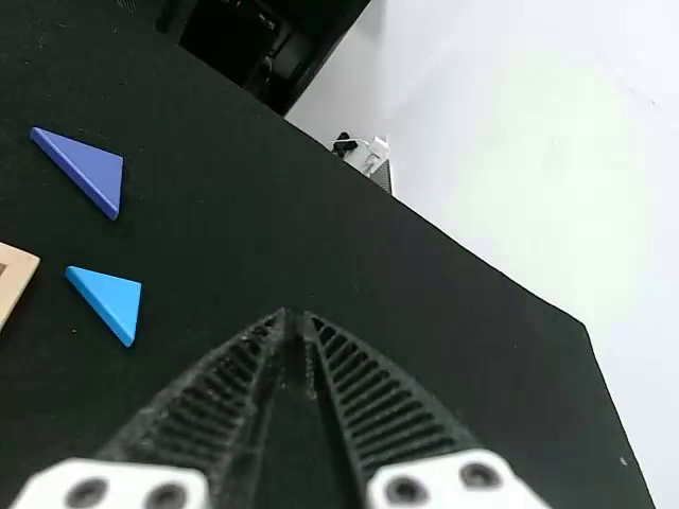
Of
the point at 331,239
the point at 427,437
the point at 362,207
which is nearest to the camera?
the point at 427,437

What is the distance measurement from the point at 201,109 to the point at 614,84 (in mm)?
548

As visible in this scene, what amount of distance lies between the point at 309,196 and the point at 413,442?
32.5 cm

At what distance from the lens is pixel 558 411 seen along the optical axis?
0.43 metres

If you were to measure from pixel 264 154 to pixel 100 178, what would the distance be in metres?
0.15

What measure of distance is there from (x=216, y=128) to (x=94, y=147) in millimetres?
106

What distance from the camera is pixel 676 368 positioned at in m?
0.59

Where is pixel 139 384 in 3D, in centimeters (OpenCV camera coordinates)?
(-8.8, 6.2, 22.0)

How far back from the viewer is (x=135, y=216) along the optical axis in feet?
0.91

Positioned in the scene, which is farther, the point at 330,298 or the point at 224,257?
the point at 330,298

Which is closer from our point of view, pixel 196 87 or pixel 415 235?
pixel 196 87

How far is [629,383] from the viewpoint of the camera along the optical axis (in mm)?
622

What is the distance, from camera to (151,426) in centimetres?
8.6

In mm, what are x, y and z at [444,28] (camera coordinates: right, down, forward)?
(188, -373, 824)

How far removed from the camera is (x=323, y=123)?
1022mm

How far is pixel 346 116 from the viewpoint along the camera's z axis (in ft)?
3.20

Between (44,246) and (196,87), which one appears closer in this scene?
(44,246)

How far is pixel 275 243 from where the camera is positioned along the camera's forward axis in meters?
0.34

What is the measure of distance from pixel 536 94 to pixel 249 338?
72.4 cm

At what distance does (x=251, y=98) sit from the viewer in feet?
1.45

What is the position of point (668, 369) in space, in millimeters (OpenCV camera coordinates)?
(415, 152, 596)

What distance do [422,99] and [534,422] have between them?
24.26 inches

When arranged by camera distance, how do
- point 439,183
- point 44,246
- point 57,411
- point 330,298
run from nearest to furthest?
point 57,411 < point 44,246 < point 330,298 < point 439,183
